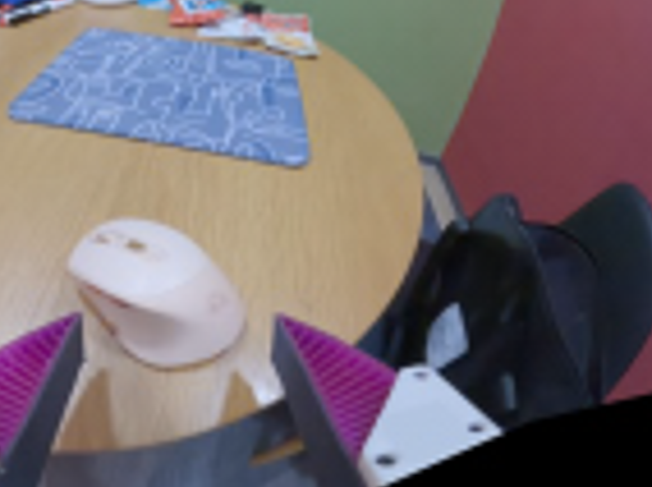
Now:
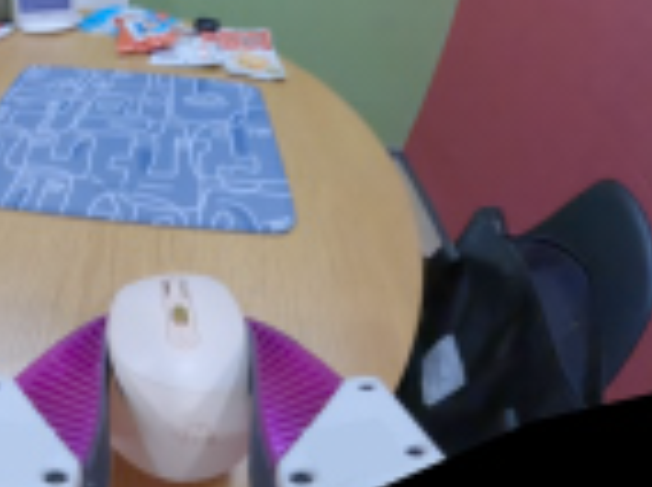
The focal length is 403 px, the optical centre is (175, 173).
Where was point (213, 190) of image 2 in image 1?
[240, 128]
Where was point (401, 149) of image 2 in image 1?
[440, 156]
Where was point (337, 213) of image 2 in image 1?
[348, 160]
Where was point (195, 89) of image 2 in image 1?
[235, 56]
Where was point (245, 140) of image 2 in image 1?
[274, 96]
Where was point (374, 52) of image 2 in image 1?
[418, 57]
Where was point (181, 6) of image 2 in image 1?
out of view
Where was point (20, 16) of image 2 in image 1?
out of view
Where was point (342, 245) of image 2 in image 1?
[348, 184]
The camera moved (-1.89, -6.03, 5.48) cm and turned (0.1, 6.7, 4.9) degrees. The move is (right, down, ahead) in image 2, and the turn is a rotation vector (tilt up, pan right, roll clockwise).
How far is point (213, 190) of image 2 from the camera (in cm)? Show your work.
Same point in image 1: (240, 128)
Lens distortion: small
With the camera's turn undone = (240, 128) rotated by (-0.1, -6.7, -4.9) degrees = (188, 126)
Shift in y = 126 − 190 = -64 px
Pixels from centre = 126 − 173 = -47 px
Depth = (focal length × move down − pixels from centre × move ahead) / shift = (403 × (-6.03) − (-47) × 5.48) / (-64) = (-2430.09 − (-257.56)) / (-64) = -2172.53 / (-64) = 33.9 cm
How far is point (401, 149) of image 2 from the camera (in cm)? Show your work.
Same point in image 1: (440, 156)
Lens distortion: too large to triangulate
Estimated depth ≈ 170.5 cm
